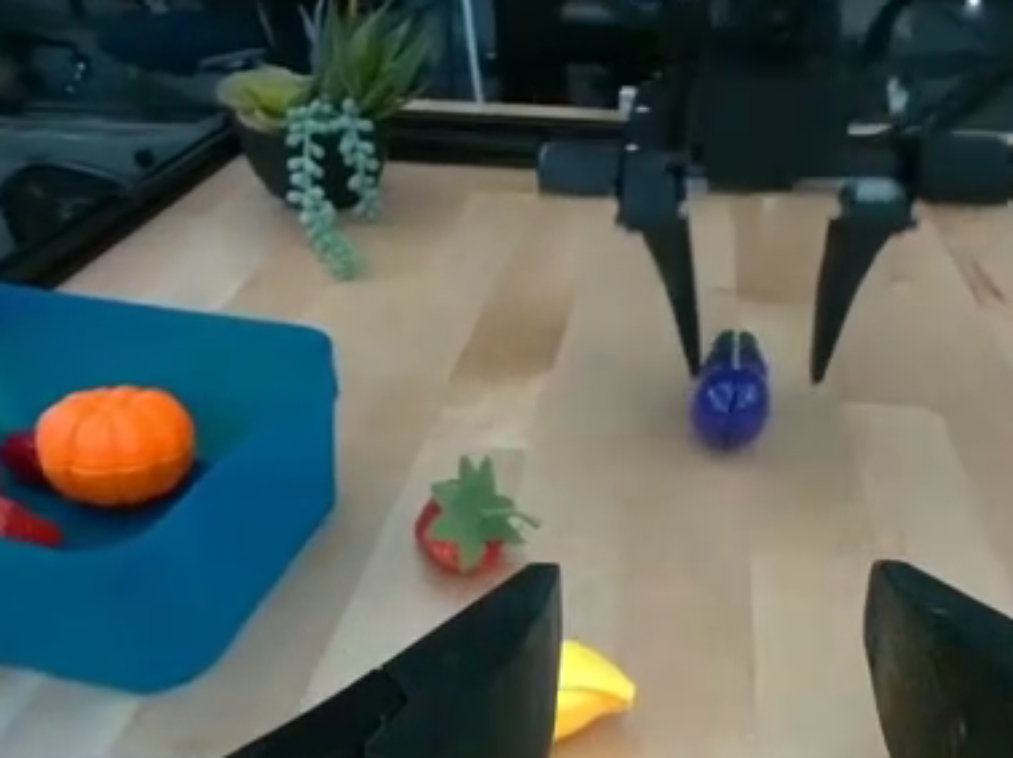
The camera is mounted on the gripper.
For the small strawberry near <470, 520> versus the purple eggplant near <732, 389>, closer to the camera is the small strawberry.
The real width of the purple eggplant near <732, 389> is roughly 3 centimetres.
